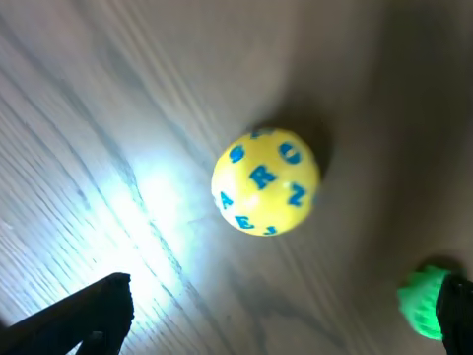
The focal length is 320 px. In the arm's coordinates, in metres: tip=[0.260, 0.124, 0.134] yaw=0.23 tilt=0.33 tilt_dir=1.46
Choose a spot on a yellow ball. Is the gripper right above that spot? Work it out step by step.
Yellow ball: pixel (265, 177)
Spot straight below the gripper: (261, 217)
Offset right in the image ≈ 0.002 m
Offset up in the image ≈ 0.023 m
Image right, in the arm's axes = (cos(yaw), sin(yaw)) = (cos(0.23), sin(0.23)) = (0.974, 0.228)
Image up, in the arm's axes = (-sin(yaw), cos(yaw)) = (-0.228, 0.974)
Move = offset right * image right + offset up * image up = 0.002 * (0.974, 0.228) + 0.023 * (-0.228, 0.974) = (-0.003, 0.023) m
Goal = tip + move = (0.260, 0.124) + (-0.003, 0.023) = (0.257, 0.147) m
Distance to move = sqrt((-0.003)^2 + 0.023^2) = 0.023 m
Lined up (within 0.02 m)? 0.023 >= 0.02, so no
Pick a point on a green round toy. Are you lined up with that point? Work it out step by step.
Green round toy: pixel (419, 294)
Spot straight below the gripper: (261, 217)
Offset right in the image ≈ 0.120 m
Offset up in the image ≈ -0.072 m
Image right, in the arm's axes = (cos(yaw), sin(yaw)) = (cos(0.23), sin(0.23)) = (0.974, 0.228)
Image up, in the arm's axes = (-sin(yaw), cos(yaw)) = (-0.228, 0.974)
Move = offset right * image right + offset up * image up = 0.120 * (0.974, 0.228) + (-0.072) * (-0.228, 0.974) = (0.133, -0.043) m
Goal = tip + move = (0.260, 0.124) + (0.133, -0.043) = (0.393, 0.081) m
Distance to move = sqrt(0.133^2 + (-0.043)^2) = 0.140 m
Lined up (within 0.02 m)? 0.140 >= 0.02, so no
